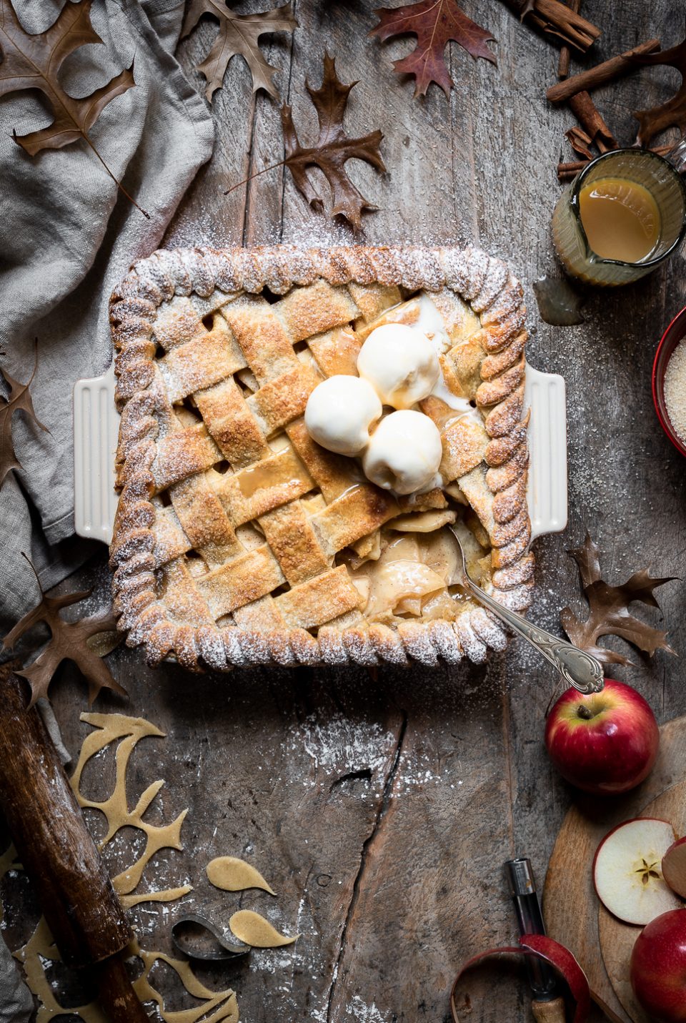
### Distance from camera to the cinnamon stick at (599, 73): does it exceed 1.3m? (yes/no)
No.

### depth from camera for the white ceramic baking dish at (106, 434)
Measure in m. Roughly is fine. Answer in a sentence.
The white ceramic baking dish at (106, 434) has a depth from the camera of 0.62m.

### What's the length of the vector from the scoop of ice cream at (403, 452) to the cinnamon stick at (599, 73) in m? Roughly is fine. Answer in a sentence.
The distance of the scoop of ice cream at (403, 452) from the cinnamon stick at (599, 73) is about 0.31m.

